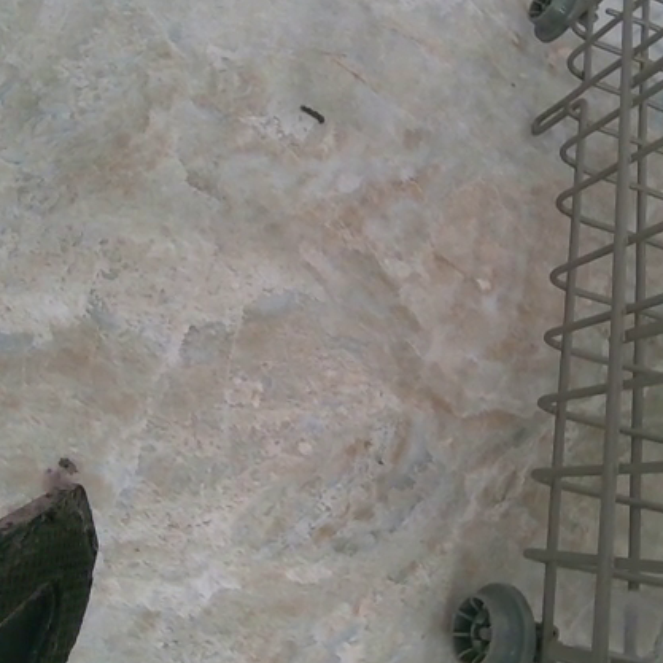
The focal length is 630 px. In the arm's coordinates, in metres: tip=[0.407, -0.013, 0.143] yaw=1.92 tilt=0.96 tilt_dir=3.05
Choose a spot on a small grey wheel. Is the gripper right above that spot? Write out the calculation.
Small grey wheel: pixel (492, 624)
Spot straight below the gripper: (179, 523)
Offset right in the picture ~ 0.106 m
Offset up in the picture ~ -0.034 m
Picture right, in the arm's axes = (cos(yaw), sin(yaw)) = (cos(1.92), sin(1.92)) = (-0.342, 0.940)
Picture up, in the arm's axes = (-sin(yaw), cos(yaw)) = (-0.940, -0.342)
Move = offset right * picture right + offset up * picture up = 0.106 * (-0.342, 0.940) + (-0.034) * (-0.940, -0.342) = (-0.004, 0.111) m
Goal = tip + move = (0.407, -0.013) + (-0.004, 0.111) = (0.403, 0.098) m
Length of the move = sqrt((-0.004)**2 + 0.111**2) = 0.111 m
Lined up (within 0.02 m)? 0.111 >= 0.02, so no
